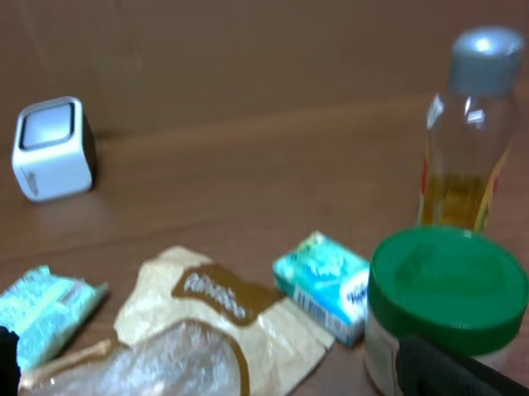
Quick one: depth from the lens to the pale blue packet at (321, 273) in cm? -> 26.7
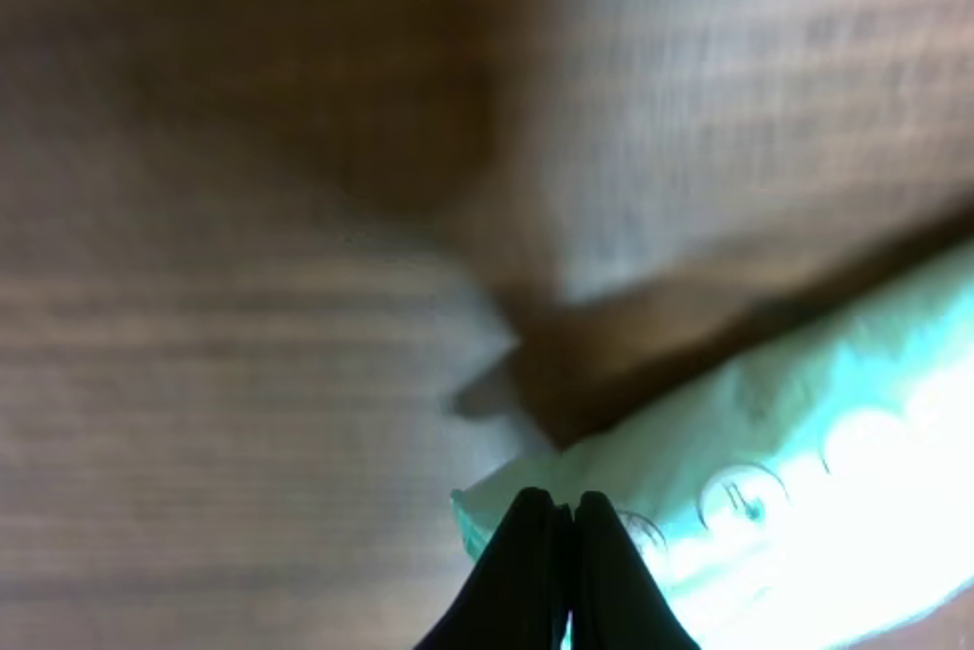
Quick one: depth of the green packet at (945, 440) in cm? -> 10.9
